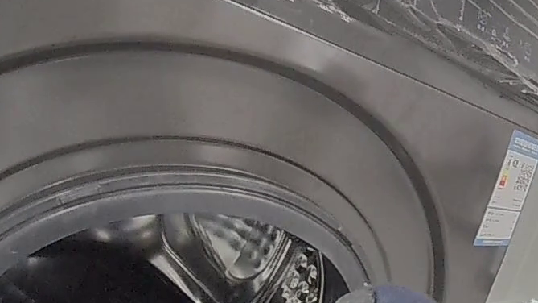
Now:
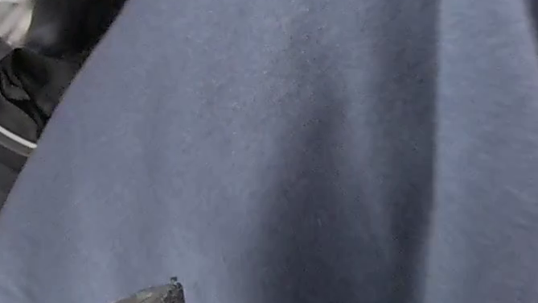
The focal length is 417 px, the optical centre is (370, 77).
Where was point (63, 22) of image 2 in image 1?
[70, 283]
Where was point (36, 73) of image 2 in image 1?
out of view
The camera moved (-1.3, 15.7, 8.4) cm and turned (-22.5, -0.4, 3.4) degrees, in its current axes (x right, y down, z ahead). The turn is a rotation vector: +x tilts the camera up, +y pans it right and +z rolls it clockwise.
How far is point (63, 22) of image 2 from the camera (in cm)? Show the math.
Match in image 1: (70, 283)
Lens distortion: too large to triangulate
Estimated depth ≈ 39.2 cm
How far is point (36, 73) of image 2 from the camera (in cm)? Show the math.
Match in image 1: out of view, so can't triangulate
Estimated depth ≈ 31.6 cm
